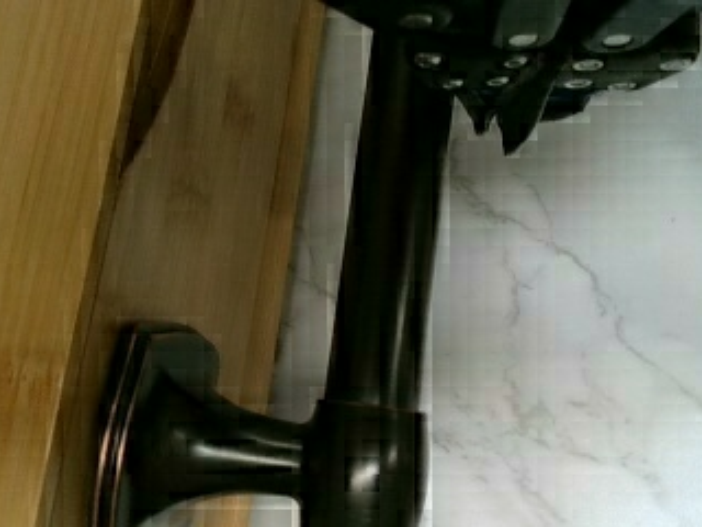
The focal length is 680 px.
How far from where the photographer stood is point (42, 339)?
0.367ft

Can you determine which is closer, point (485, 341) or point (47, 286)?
point (47, 286)

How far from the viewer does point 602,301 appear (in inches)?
8.72

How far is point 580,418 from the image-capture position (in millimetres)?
216

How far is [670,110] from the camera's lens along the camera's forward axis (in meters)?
0.229

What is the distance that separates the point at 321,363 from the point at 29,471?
5.08 inches

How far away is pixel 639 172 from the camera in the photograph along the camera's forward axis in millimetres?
227

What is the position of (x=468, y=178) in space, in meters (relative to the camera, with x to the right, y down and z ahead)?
(0.041, -0.030, 0.235)

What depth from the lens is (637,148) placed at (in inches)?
9.01

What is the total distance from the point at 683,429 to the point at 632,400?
0.66 inches

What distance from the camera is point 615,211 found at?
0.226 m

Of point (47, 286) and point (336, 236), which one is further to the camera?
point (336, 236)

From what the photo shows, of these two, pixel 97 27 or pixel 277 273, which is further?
pixel 277 273

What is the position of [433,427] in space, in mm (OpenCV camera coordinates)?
(27, 54, 223)

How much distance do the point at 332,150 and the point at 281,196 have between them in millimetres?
32

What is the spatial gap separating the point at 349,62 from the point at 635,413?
154 millimetres

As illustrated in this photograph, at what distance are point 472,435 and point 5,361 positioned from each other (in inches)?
5.90

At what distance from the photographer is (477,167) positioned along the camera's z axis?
23.6cm

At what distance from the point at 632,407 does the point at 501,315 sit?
0.163 feet

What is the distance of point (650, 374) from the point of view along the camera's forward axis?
21.5cm

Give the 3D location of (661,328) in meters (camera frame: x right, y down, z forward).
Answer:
(0.100, 0.021, 0.217)
